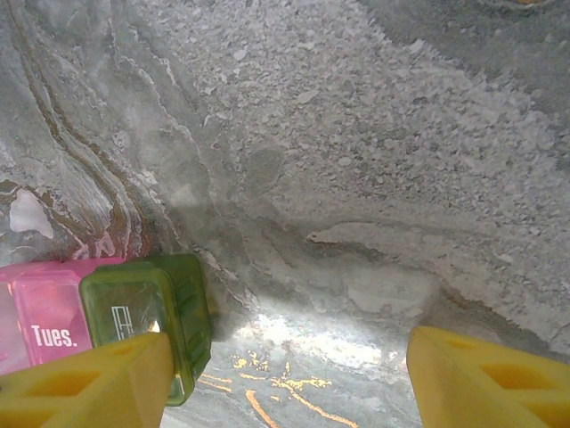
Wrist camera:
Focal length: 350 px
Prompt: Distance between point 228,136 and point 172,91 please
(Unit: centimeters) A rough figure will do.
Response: 2 cm

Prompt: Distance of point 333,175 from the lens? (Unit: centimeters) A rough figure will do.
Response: 10 cm

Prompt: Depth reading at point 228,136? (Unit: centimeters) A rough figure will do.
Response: 10 cm

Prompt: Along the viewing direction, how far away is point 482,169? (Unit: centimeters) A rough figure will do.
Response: 9 cm

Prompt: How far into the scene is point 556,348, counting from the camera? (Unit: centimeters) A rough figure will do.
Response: 9 cm

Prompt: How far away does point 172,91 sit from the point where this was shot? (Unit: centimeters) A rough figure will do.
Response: 11 cm

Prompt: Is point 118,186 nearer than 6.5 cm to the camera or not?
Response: no

